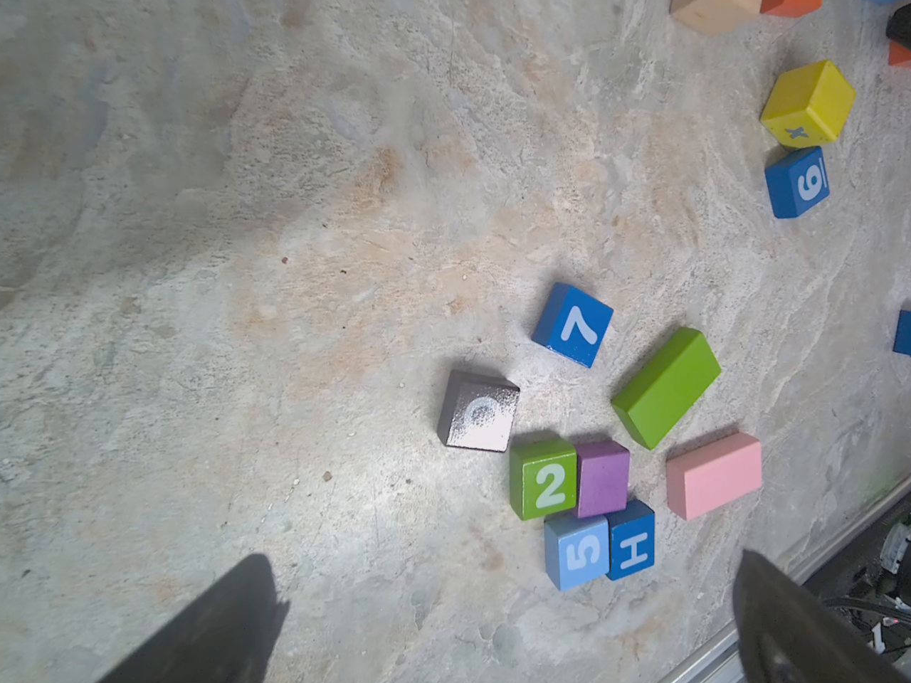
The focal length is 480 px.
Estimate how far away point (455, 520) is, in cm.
22.6
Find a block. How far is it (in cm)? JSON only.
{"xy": [681, 372], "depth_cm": 25.1}
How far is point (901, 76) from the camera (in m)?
0.320
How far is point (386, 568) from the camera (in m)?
0.215
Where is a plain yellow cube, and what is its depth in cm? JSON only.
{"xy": [809, 102], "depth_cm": 24.7}
